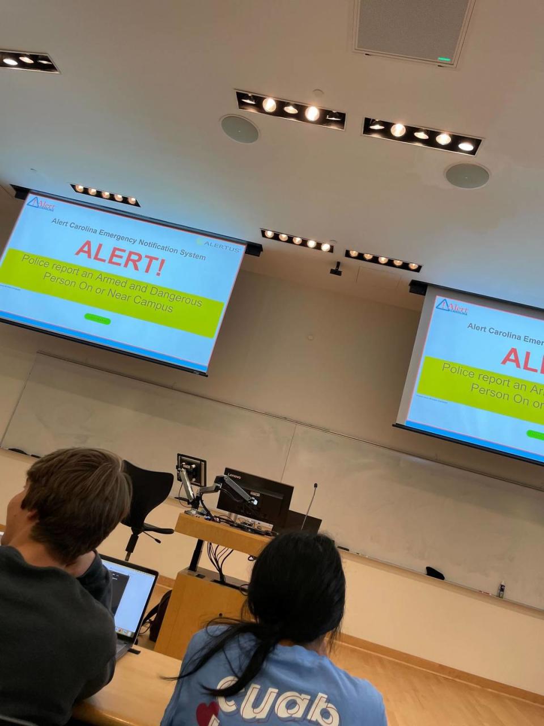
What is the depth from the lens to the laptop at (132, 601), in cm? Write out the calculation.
Edge pixels: (103, 555), (120, 658)
Physical size across the view ≈ 32.5 cm
Size in the image = √((120 - 103)² + (658 - 555)²) = 104 px
Focal length ≈ 510 px
Depth = focal length × physical size / size in the image = 510 × 32.5 / 104 = 159.4 cm
